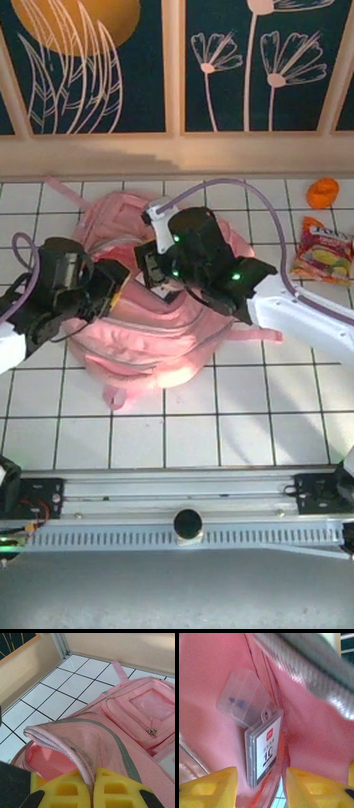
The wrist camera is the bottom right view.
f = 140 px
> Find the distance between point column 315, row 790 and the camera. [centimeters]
7.4 centimeters.
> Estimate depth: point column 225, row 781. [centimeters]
7.0 centimeters.
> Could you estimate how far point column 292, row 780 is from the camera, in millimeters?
74 millimeters.
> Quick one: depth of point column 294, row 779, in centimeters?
7.3 centimeters.
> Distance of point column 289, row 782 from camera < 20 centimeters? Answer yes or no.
Yes.
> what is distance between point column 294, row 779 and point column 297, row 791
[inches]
0.4 inches.
